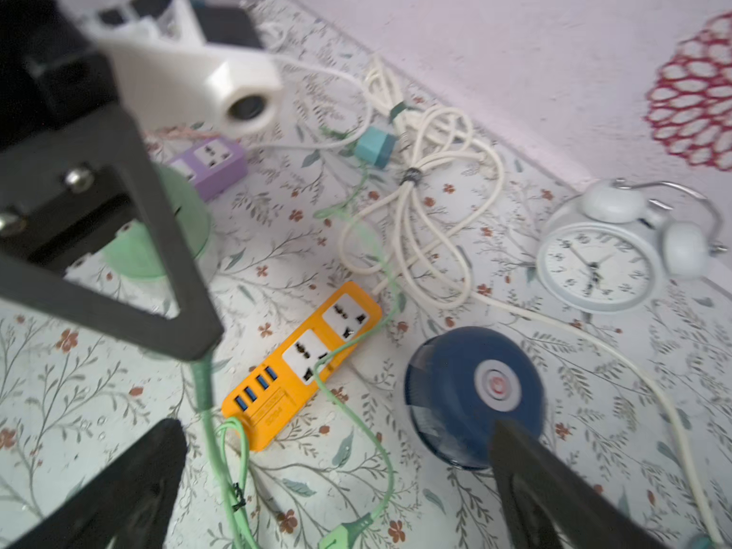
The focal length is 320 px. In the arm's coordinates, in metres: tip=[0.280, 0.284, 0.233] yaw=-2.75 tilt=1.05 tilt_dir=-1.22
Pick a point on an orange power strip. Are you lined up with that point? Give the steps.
Orange power strip: at (273, 393)
Spot straight below the gripper: (320, 469)
Offset right in the picture ≈ -0.043 m
Offset up in the picture ≈ 0.049 m
Picture right, in the arm's axes = (cos(yaw), sin(yaw)) = (cos(-2.75), sin(-2.75)) = (-0.924, -0.382)
Picture up, in the arm's axes = (-sin(yaw), cos(yaw)) = (0.382, -0.924)
Move = offset right · picture right + offset up · picture up = -0.043 · (-0.924, -0.382) + 0.049 · (0.382, -0.924) = (0.058, -0.029) m
New position = tip + move = (0.280, 0.284) + (0.058, -0.029) = (0.338, 0.255) m
Distance to move = √(0.058² + (-0.029)²) = 0.065 m
Lined up (within 0.02 m)? 0.065 ≥ 0.02, so no
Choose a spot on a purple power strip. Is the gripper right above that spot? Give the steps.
Purple power strip: at (213, 163)
Spot straight below the gripper: (320, 469)
Offset right in the picture ≈ -0.138 m
Offset up in the picture ≈ 0.281 m
Picture right, in the arm's axes = (cos(yaw), sin(yaw)) = (cos(-2.75), sin(-2.75)) = (-0.924, -0.382)
Picture up, in the arm's axes = (-sin(yaw), cos(yaw)) = (0.382, -0.924)
Move = offset right · picture right + offset up · picture up = -0.138 · (-0.924, -0.382) + 0.281 · (0.382, -0.924) = (0.235, -0.207) m
New position = tip + move = (0.280, 0.284) + (0.235, -0.207) = (0.515, 0.077) m
Distance to move = √(0.235² + (-0.207)²) = 0.313 m
Lined up (within 0.02 m)? 0.313 ≥ 0.02, so no
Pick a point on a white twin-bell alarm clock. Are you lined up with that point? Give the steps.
White twin-bell alarm clock: at (616, 244)
Spot straight below the gripper: (320, 469)
Offset right in the picture ≈ 0.273 m
Offset up in the picture ≈ 0.171 m
Picture right, in the arm's axes = (cos(yaw), sin(yaw)) = (cos(-2.75), sin(-2.75)) = (-0.924, -0.382)
Picture up, in the arm's axes = (-sin(yaw), cos(yaw)) = (0.382, -0.924)
Move = offset right · picture right + offset up · picture up = 0.273 · (-0.924, -0.382) + 0.171 · (0.382, -0.924) = (-0.187, -0.262) m
New position = tip + move = (0.280, 0.284) + (-0.187, -0.262) = (0.093, 0.022) m
Distance to move = √((-0.187)² + (-0.262)²) = 0.322 m
Lined up (within 0.02 m)? 0.322 ≥ 0.02, so no
